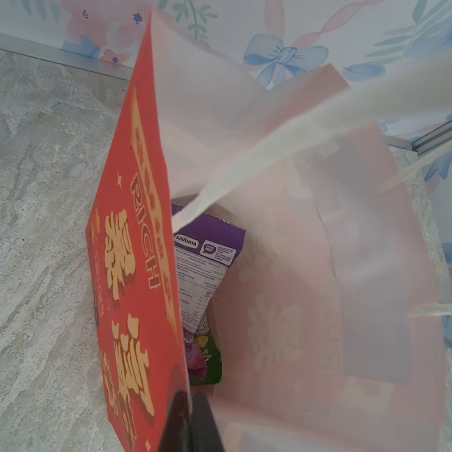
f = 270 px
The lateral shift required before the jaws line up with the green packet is 14 mm to the right.
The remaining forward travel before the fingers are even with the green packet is 174 mm.
